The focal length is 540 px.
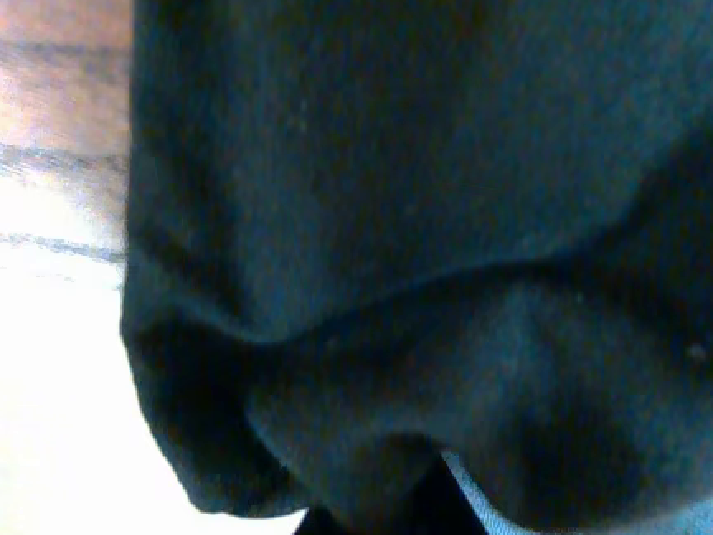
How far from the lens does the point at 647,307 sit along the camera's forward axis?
84 millimetres

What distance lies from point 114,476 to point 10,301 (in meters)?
0.041

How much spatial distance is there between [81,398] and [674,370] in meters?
0.101

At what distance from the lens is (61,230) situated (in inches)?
3.06

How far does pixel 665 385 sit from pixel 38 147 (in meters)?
0.100

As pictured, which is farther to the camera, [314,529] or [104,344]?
[104,344]

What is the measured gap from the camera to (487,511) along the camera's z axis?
107 mm

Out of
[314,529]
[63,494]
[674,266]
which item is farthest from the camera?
[63,494]

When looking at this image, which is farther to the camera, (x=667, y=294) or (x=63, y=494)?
(x=63, y=494)

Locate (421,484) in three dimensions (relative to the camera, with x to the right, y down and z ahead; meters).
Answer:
(0.009, 0.030, 0.073)

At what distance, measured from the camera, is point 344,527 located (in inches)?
2.46

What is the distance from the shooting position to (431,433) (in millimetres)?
88

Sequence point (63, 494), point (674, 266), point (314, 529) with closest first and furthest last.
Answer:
point (314, 529) → point (674, 266) → point (63, 494)

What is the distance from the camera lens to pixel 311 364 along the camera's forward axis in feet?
0.290

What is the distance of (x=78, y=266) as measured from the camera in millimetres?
81

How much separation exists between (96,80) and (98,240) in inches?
0.89

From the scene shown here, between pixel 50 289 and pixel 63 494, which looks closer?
pixel 50 289

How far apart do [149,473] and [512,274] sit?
78 millimetres

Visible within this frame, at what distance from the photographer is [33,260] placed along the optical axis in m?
0.080

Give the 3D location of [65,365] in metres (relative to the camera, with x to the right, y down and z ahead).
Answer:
(-0.048, 0.016, 0.091)

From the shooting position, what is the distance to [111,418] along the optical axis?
97 millimetres

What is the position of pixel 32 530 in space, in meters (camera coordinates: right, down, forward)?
(-0.067, 0.055, 0.115)
